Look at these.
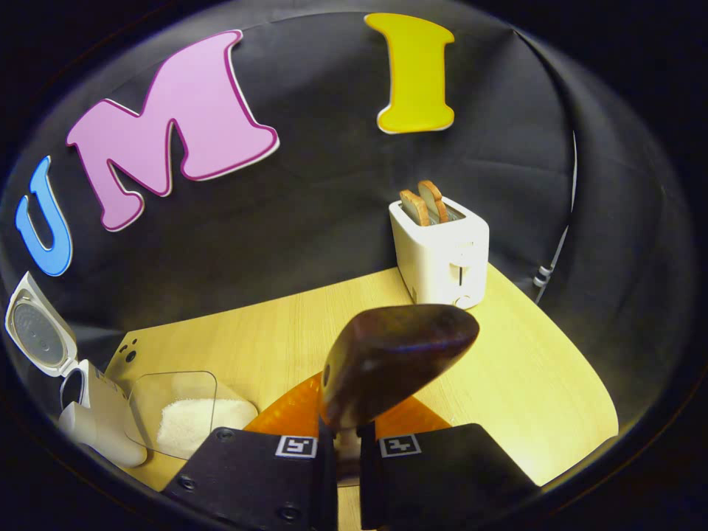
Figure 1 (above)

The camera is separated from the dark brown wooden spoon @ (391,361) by 5.1 cm.
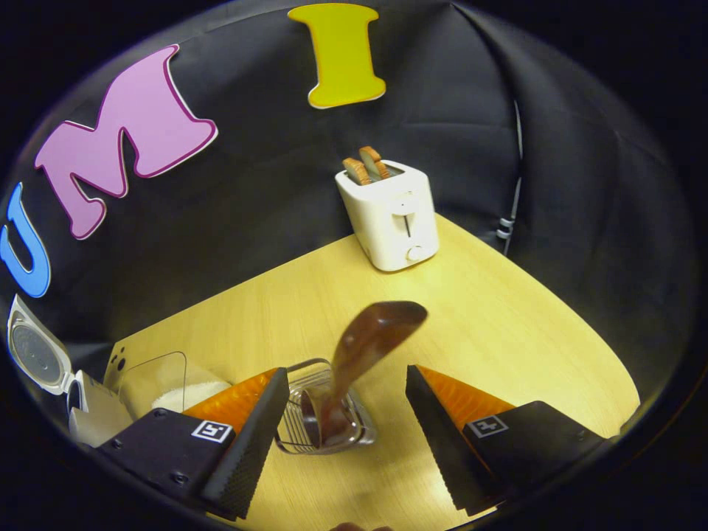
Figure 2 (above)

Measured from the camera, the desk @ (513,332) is 25.0 cm away.
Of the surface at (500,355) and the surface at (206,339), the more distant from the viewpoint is the surface at (206,339).
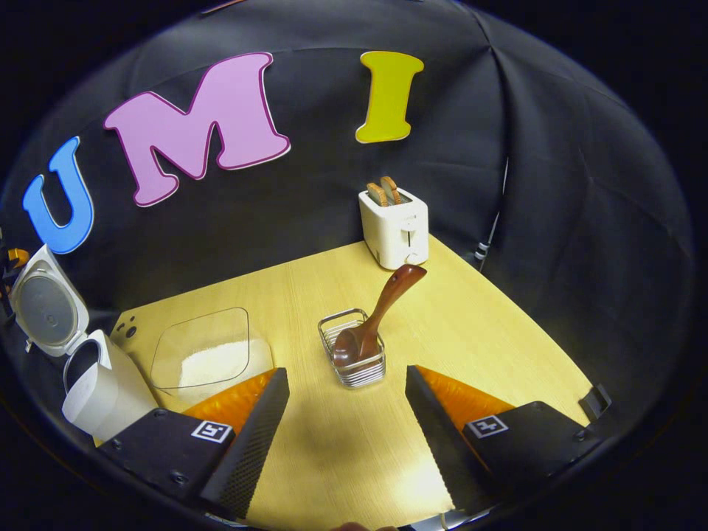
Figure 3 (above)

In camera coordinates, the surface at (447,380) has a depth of 11.4 cm.
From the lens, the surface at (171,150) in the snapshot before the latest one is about 24.2 cm away.
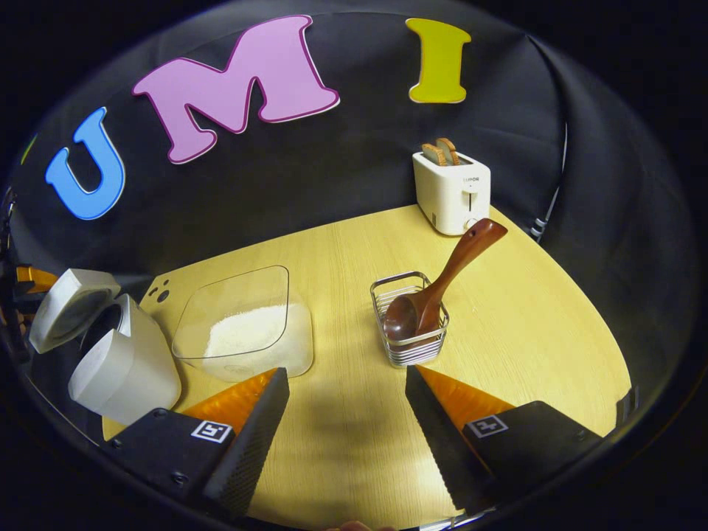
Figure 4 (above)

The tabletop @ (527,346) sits 25.7 cm from the camera.
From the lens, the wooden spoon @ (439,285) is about 23.2 cm away.
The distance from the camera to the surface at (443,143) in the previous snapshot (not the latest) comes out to 55.3 cm.
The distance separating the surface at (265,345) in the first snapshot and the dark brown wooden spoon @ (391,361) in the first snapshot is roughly 42.8 cm.
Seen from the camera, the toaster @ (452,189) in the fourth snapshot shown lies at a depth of 40.9 cm.
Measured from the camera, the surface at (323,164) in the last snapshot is 48.6 cm away.
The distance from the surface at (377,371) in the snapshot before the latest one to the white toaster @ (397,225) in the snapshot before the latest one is 33.0 cm.
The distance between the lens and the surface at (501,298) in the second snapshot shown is 30.1 cm.
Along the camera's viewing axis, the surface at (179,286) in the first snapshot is 42.2 cm out.
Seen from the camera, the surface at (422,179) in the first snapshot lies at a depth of 42.6 cm.
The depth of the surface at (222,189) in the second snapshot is 35.8 cm.
